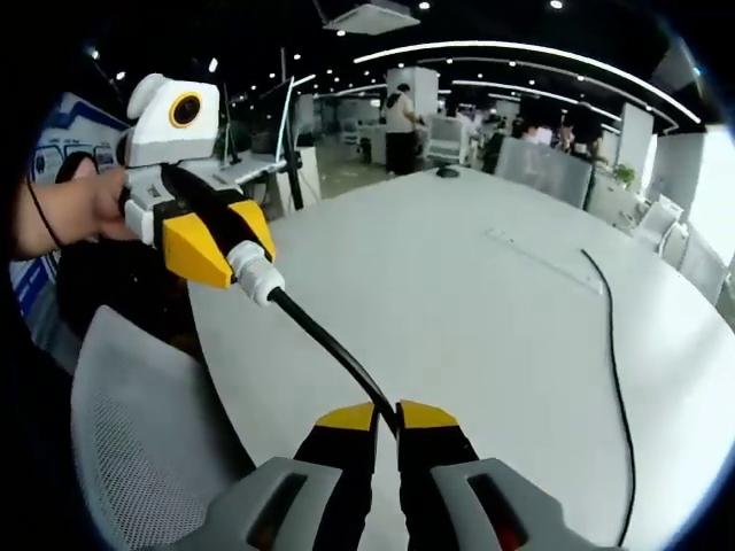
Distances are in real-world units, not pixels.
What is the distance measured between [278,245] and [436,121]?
2.64m

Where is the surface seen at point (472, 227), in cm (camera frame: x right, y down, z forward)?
(22.2, -13.4, 53.1)

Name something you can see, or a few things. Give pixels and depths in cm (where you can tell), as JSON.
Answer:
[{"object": "cable", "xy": [327, 340]}, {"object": "gland", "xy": [258, 277], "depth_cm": 9.8}]

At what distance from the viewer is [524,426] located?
192 mm

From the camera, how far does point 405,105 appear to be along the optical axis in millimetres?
2705

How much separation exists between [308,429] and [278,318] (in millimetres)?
175

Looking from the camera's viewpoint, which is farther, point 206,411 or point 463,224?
point 463,224

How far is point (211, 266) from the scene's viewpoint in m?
0.09

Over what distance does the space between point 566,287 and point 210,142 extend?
0.55 m

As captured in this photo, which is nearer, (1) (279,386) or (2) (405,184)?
(1) (279,386)

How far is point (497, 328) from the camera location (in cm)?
30.0

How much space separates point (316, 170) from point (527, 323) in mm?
1977

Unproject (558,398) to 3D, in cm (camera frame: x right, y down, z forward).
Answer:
(21.4, 13.6, 20.6)

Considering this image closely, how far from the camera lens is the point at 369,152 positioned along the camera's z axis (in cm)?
394.6

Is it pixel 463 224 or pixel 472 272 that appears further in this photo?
pixel 463 224

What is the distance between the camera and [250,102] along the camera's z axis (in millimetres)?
3110

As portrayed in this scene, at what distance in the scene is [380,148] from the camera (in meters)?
3.70

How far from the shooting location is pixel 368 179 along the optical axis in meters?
3.20
